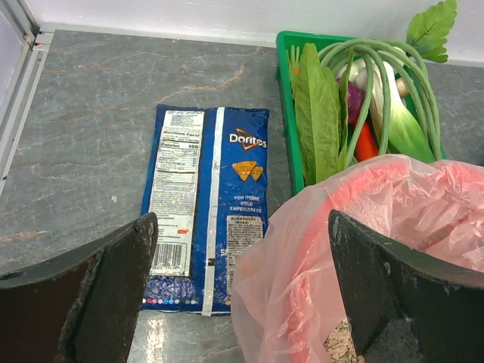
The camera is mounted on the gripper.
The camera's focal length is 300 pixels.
is the pink bag seen at 370,200 more right than the gripper fingers
Yes or no? yes
How far is the pink bag seen at 370,200 in front of your fingers, counting only the gripper's forward direction? I'd say 0.053 meters.
